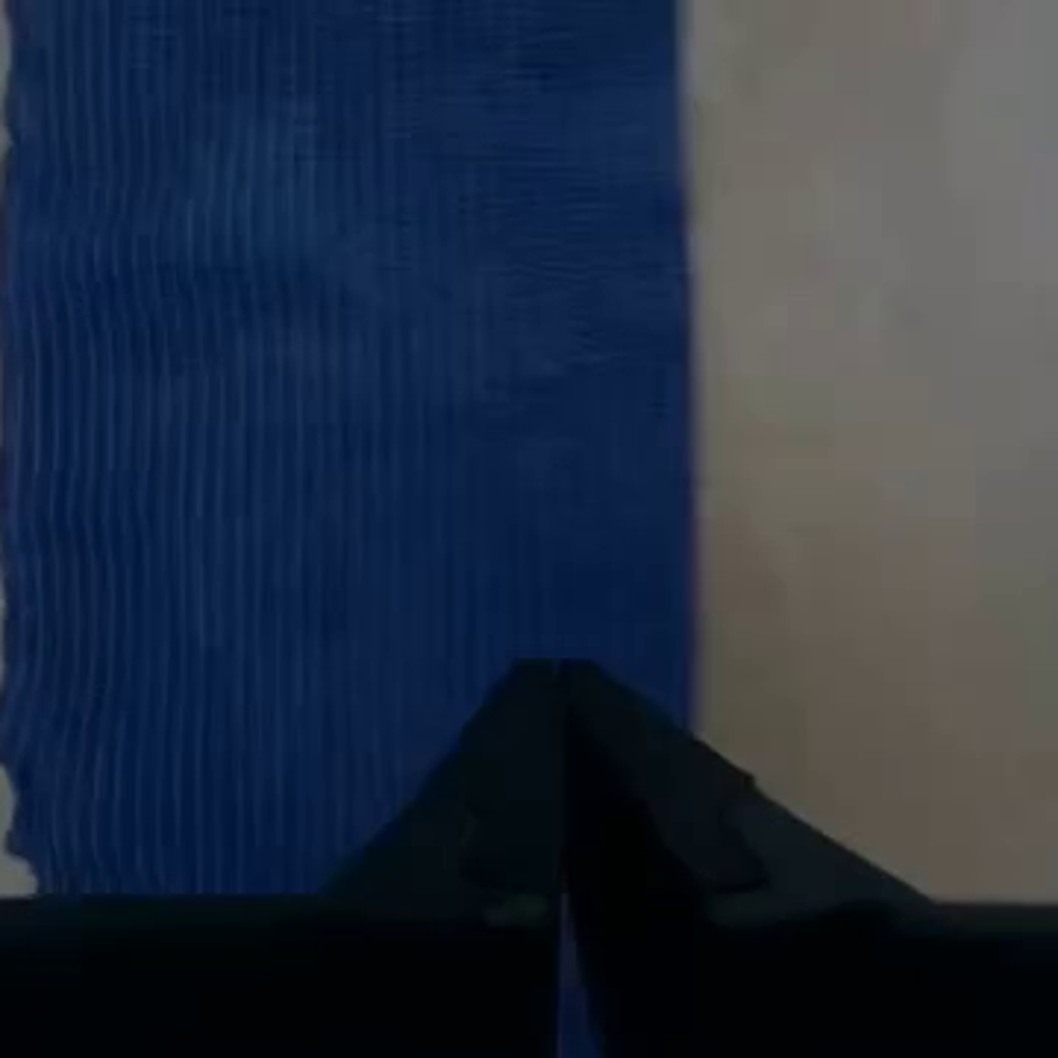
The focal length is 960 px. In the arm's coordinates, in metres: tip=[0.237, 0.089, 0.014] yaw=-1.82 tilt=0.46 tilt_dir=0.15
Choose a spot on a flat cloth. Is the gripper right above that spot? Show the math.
Flat cloth: at (342, 412)
Spot straight below the gripper: (576, 679)
Gap right in the image ≈ -0.034 m
Gap up in the image ≈ 0.038 m
Image right, in the arm's axes = (cos(yaw), sin(yaw)) = (cos(-1.82), sin(-1.82)) = (-0.247, -0.969)
Image up, in the arm's axes = (-sin(yaw), cos(yaw)) = (0.969, -0.247)
Move = gap right × image right + gap up × image up = -0.034 × (-0.247, -0.969) + 0.038 × (0.969, -0.247) = (0.045, 0.024) m
Target = tip + move = (0.237, 0.089) + (0.045, 0.024) = (0.282, 0.113) m
Distance to move = √(0.045² + 0.024²) = 0.051 m
Lined up (within 0.02 m)? 0.051 ≥ 0.02, so no
